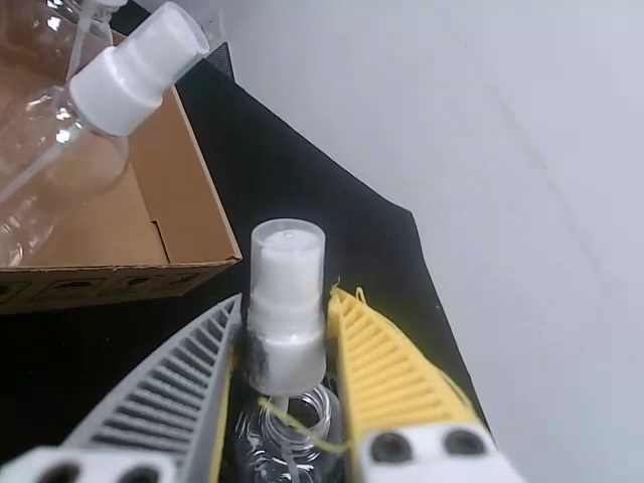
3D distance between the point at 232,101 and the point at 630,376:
60.9 cm
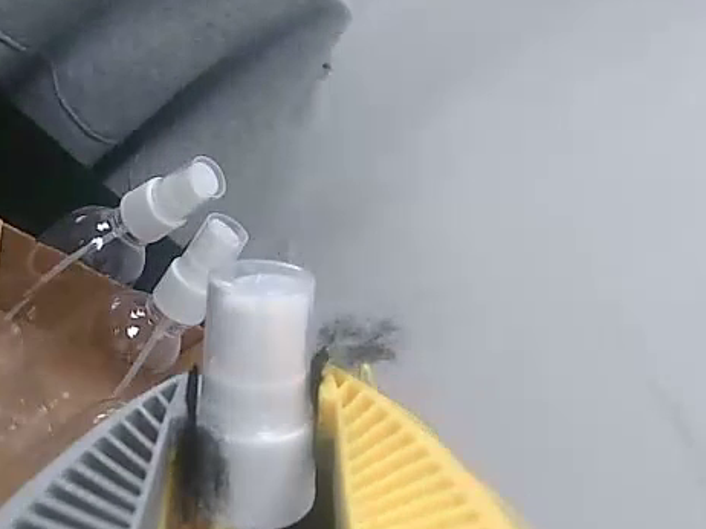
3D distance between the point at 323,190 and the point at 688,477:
54.7 cm
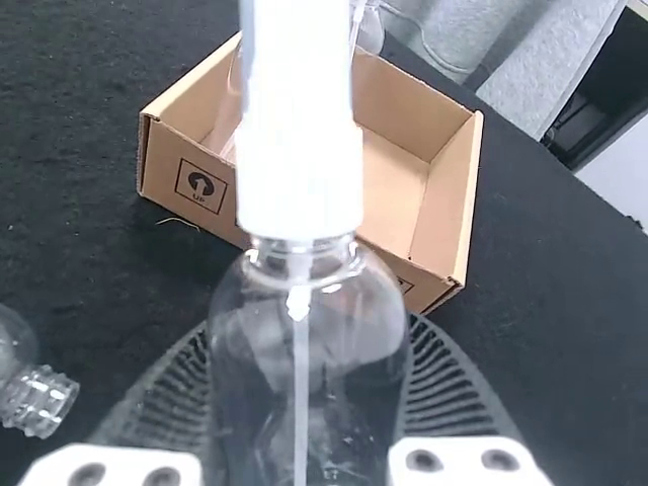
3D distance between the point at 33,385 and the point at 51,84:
17.2 cm
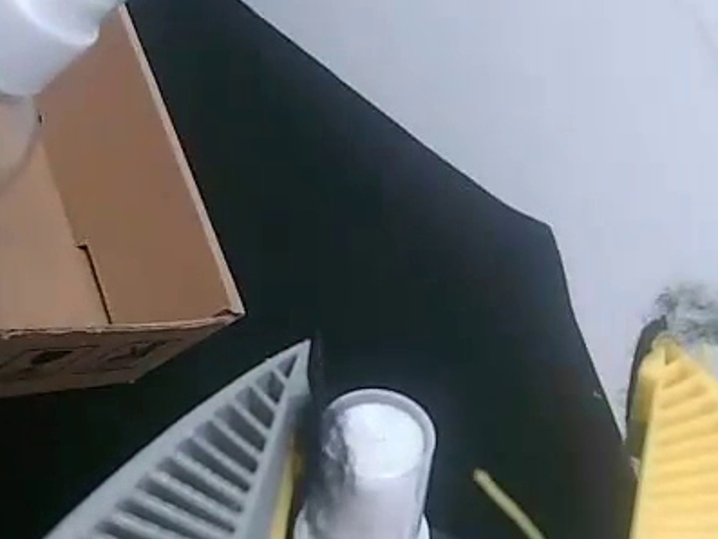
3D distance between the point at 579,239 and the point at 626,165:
8.0 cm
